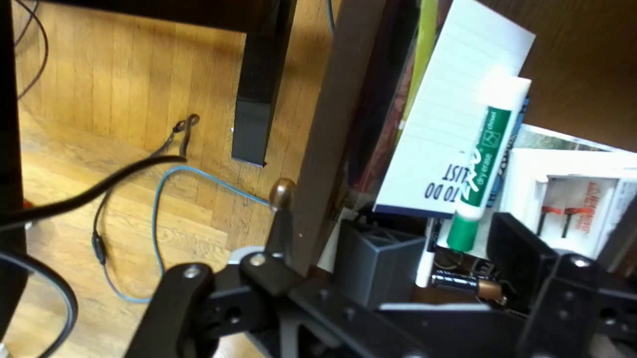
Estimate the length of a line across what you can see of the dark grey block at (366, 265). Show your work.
True span ≈ 6.1 cm
Endpoints: (335, 258), (415, 277)
Span in the image = √((415 - 335)² + (277 - 258)²) = 82 px
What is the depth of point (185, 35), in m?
0.815
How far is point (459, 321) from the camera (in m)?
0.091
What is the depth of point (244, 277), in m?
0.111
